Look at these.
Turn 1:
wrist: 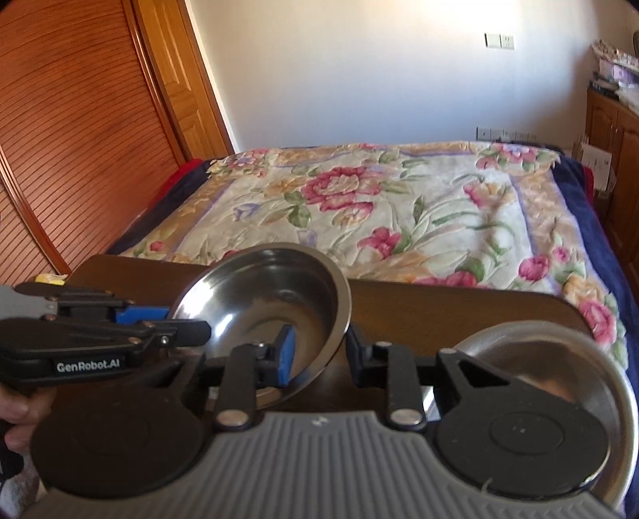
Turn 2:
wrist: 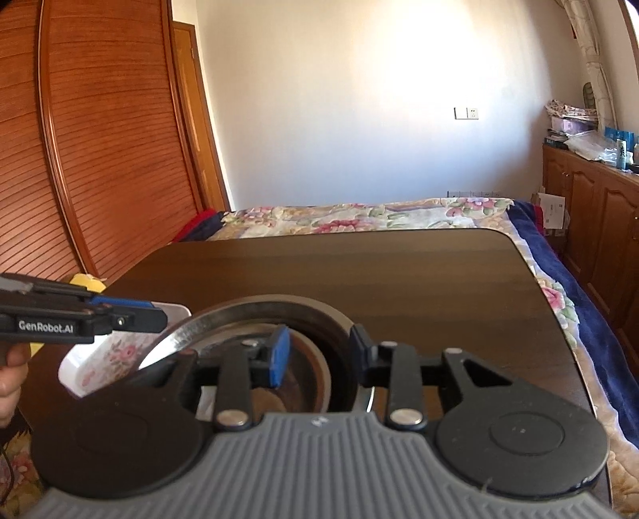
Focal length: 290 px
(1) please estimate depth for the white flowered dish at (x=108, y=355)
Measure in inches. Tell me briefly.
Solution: Close to 10.2 inches.
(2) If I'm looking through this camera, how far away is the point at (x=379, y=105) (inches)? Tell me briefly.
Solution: Approximately 72.0 inches.
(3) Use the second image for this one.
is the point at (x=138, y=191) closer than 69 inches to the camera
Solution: yes
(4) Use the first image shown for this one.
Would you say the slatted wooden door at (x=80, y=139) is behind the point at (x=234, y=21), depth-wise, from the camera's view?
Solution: no
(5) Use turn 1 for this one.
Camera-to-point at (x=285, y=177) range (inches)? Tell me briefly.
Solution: Depth: 42.6 inches.
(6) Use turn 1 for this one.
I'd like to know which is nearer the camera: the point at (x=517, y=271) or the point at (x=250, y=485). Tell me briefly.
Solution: The point at (x=250, y=485), it seems.
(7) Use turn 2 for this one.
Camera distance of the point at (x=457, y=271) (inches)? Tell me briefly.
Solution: It's 13.0 inches away.
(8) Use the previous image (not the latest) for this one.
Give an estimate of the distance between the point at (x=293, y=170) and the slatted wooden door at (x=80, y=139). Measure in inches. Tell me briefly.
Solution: I'd say 32.8 inches.
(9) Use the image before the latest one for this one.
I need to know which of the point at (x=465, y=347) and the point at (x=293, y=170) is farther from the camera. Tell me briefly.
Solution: The point at (x=293, y=170), by depth.
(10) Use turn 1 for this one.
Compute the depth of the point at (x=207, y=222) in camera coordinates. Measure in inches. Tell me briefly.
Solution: About 35.7 inches from the camera.
